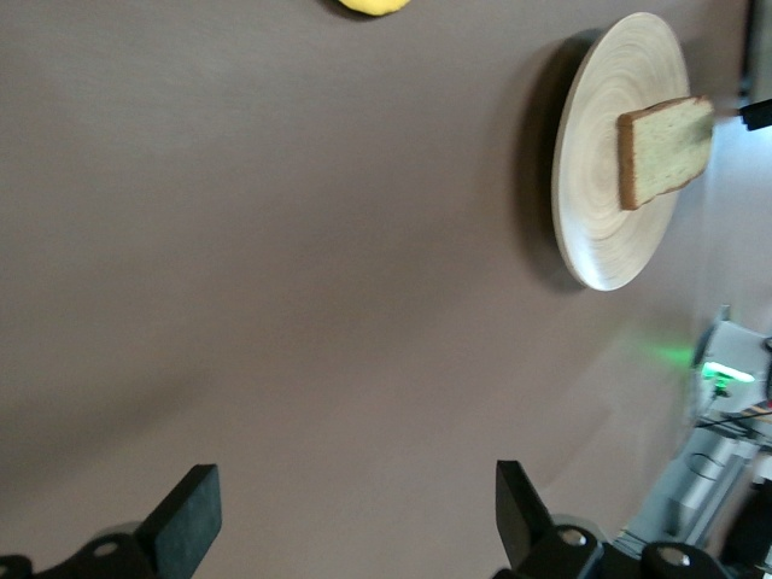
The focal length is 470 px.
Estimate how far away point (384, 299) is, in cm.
39.2
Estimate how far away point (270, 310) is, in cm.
32.6
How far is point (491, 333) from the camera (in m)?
0.50
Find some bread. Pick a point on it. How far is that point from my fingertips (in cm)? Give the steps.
Where the fingertips would meet: pixel (360, 471), depth ~ 16.4 cm
Bread: pixel (666, 138), depth ~ 55.9 cm
Forward = object depth - fingertip depth = 55.9 - 16.4 = 39.5 cm
Right of the fingertips ~ 34.4 cm
Down from the fingertips ~ -25.1 cm
Total distance = sqrt(forward**2 + right**2 + down**2) = sqrt(39.5**2 + 34.4**2 + (-25.1)**2) = 58.1 cm
